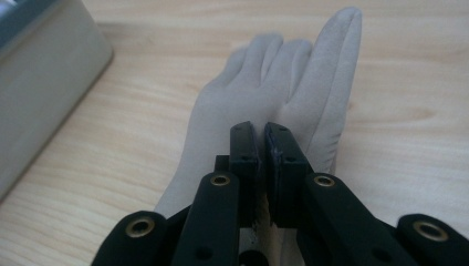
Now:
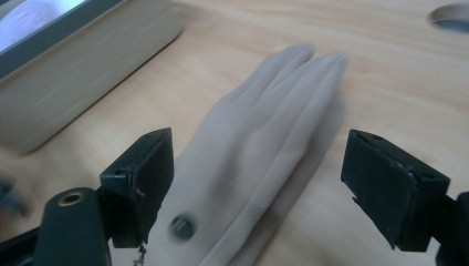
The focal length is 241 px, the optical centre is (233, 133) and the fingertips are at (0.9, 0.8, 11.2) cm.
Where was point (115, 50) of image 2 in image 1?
[40, 92]
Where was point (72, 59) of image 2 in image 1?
out of view
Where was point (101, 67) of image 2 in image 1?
[26, 117]
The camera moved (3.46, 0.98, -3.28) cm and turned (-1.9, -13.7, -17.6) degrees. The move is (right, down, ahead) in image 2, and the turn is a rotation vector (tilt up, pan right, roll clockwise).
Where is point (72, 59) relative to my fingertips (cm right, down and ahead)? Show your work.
Same point in image 1: out of view, so can't triangulate
Depth ~ 22.8 cm
Right of the camera ~ -15.4 cm
Down from the camera ~ -7.1 cm
From the fingertips = (right, down, depth) - fingertips = (-15.4, -7.1, 22.8) - (0.9, 0.8, 11.2) = (-16.3, -7.9, 11.6) cm
Between the fingers? no
